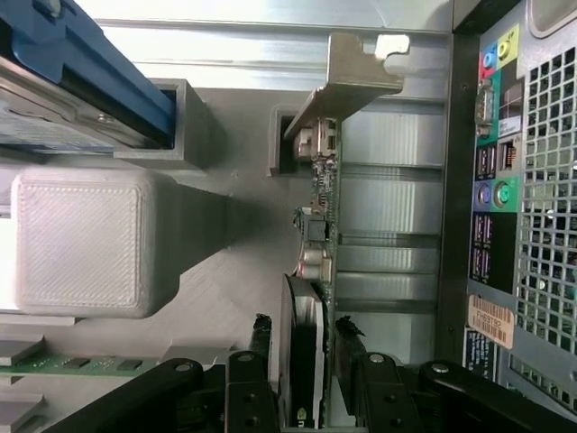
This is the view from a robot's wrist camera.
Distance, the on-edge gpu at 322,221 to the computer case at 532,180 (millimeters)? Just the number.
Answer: 92
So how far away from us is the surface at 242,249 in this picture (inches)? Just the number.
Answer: 8.1
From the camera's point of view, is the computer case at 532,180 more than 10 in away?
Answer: no
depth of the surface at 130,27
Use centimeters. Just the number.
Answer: 20.7
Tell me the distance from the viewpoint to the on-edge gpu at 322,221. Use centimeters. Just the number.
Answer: 13.5
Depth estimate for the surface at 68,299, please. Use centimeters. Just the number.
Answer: 6.4
